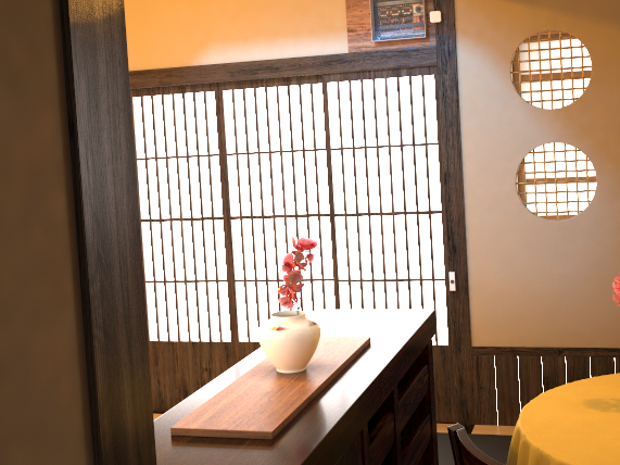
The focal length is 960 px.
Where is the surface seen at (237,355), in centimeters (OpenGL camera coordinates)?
(-44, -74, -586)

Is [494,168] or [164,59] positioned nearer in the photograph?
[494,168]

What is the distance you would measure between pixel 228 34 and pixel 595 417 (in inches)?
129

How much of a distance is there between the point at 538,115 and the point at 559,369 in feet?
4.51

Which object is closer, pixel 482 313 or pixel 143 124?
pixel 482 313

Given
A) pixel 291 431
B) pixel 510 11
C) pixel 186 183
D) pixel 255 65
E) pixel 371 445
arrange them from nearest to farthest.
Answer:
pixel 291 431 → pixel 371 445 → pixel 510 11 → pixel 255 65 → pixel 186 183

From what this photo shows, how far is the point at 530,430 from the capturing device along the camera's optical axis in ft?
10.3

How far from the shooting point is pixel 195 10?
5612mm

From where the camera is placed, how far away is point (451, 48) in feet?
17.0

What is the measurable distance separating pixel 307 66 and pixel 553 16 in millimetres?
1376

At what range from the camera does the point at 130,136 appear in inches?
64.5

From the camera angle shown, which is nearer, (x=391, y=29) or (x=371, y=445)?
(x=371, y=445)

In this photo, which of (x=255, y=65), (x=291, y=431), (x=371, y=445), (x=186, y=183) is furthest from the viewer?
(x=186, y=183)

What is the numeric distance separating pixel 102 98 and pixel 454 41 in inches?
153

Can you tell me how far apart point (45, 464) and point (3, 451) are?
4.2 inches

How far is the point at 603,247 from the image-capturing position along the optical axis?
5097 millimetres

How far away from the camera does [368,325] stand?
3.55 metres

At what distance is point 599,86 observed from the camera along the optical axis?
5.00 meters

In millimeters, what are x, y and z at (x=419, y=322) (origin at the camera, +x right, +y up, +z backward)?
(402, -327, -3552)

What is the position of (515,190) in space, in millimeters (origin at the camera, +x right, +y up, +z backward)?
(1109, 227, -5194)

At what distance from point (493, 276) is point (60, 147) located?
409cm

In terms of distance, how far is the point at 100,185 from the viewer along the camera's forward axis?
154cm

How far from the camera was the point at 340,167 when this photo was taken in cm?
743
